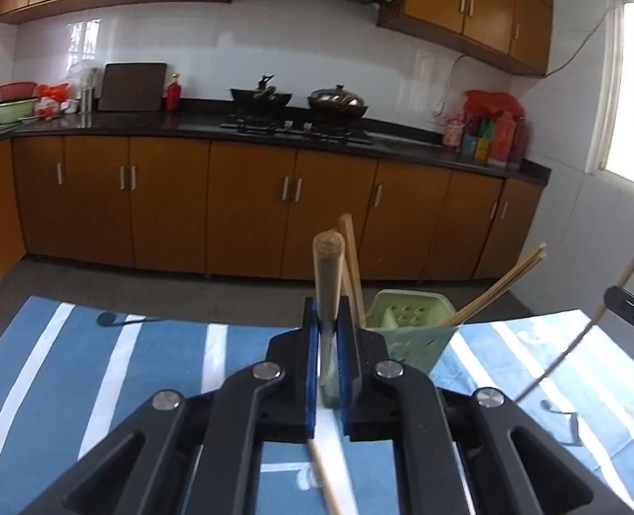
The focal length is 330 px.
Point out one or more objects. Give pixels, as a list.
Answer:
- green perforated holder (410, 323)
- chopstick (328, 283)
- blue striped tablecloth (64, 385)

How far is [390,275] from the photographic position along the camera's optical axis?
1.795m

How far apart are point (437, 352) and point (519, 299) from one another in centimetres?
198.8

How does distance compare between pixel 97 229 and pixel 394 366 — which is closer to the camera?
pixel 394 366

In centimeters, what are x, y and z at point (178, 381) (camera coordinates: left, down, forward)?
(17.7, 16.3, 37.3)

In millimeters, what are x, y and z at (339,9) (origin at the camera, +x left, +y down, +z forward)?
(-125, -1466, 1526)

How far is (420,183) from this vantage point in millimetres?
1542

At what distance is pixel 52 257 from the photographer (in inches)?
57.99

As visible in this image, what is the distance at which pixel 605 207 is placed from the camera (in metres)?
1.236

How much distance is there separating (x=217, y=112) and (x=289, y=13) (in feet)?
2.416

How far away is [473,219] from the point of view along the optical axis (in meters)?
1.700

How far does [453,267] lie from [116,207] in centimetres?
188.2

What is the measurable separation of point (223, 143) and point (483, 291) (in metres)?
1.781

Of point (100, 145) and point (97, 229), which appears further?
point (97, 229)

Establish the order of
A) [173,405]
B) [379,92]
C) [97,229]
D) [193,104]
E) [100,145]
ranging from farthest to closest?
1. [379,92]
2. [193,104]
3. [97,229]
4. [100,145]
5. [173,405]

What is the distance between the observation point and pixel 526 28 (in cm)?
134.5

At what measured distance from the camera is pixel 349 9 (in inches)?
60.38

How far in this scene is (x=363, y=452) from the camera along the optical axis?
33.0 centimetres
